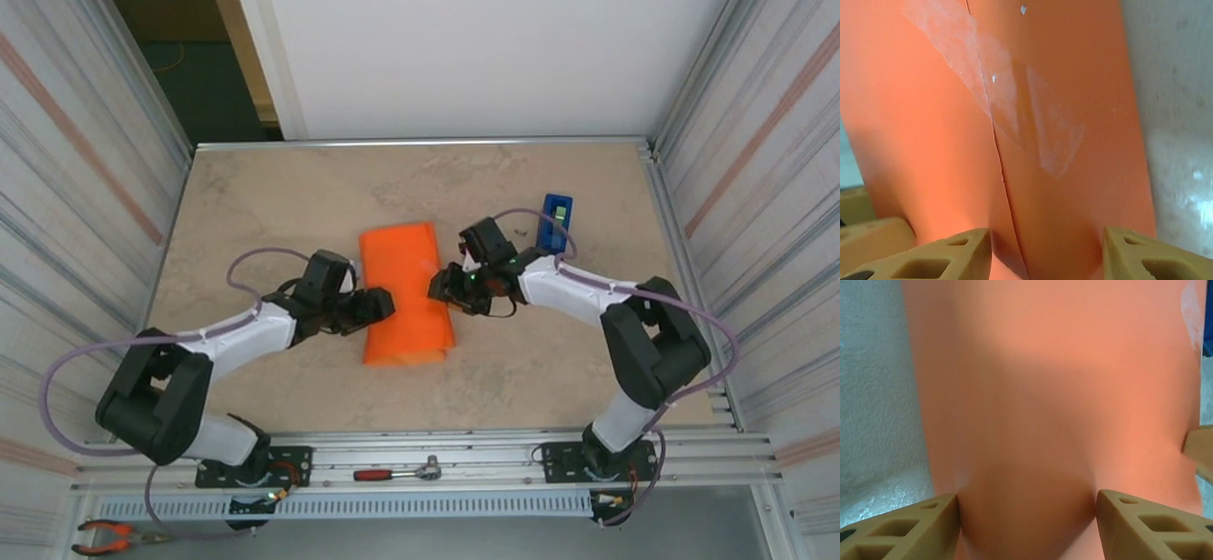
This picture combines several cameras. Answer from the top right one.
**Question:** How far back from the lens is the paper located at (924, 125)?
Options: 17 centimeters | 11 centimeters
**Answer:** 11 centimeters

**Question:** Would you need to slide right to line up with the paper located at (924, 125)?
Options: No | Yes
**Answer:** No

**Question:** In the wrist camera's image, what's the vertical gap between the paper located at (924, 125) and the gripper's pointing direction?
Options: up 3 centimeters | down 3 centimeters
**Answer:** up 3 centimeters

